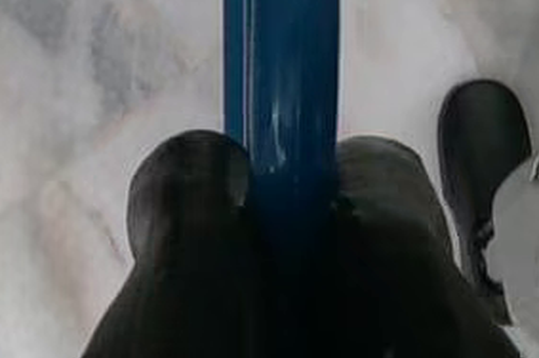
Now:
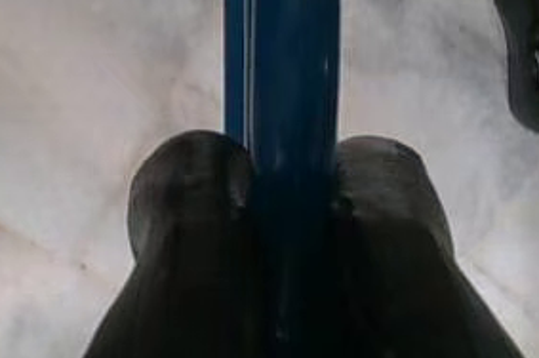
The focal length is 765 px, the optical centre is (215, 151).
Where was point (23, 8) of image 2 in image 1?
out of view
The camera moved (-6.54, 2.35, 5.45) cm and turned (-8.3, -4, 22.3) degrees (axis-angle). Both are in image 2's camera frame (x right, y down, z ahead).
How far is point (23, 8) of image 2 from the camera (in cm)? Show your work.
Same point in image 1: out of view, so can't triangulate
Depth by eye ≈ 62.6 cm
